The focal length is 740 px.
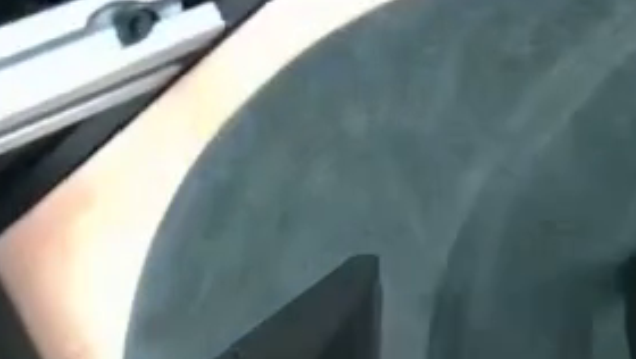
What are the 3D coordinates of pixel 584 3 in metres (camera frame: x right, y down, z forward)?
(0.044, -0.029, 0.116)

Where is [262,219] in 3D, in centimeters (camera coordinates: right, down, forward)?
(-1.0, 0.8, 15.3)

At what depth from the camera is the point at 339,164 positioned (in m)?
0.14

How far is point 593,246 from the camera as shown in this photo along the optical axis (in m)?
0.10

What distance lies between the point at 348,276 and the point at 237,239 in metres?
0.06

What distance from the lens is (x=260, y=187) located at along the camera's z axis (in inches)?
6.01

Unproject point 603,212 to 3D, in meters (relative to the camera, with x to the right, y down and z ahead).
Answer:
(0.041, 0.005, 0.102)

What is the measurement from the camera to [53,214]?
220 millimetres

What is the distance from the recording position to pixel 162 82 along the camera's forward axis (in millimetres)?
192

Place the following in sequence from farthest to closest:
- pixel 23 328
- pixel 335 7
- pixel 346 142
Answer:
pixel 23 328 > pixel 335 7 > pixel 346 142

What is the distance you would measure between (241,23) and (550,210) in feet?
0.33

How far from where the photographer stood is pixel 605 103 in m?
0.10

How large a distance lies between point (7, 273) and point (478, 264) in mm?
168

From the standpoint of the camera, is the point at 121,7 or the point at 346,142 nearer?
the point at 346,142

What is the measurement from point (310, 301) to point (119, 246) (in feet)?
0.43

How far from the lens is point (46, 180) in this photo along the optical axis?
0.713 ft

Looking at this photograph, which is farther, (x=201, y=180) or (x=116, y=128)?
(x=116, y=128)

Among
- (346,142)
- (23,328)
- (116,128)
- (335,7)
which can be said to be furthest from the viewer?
(23,328)

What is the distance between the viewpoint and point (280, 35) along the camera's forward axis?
0.17 metres

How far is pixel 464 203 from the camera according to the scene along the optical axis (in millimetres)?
129

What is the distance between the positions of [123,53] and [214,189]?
0.05 m

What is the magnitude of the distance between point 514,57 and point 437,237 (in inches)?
1.37
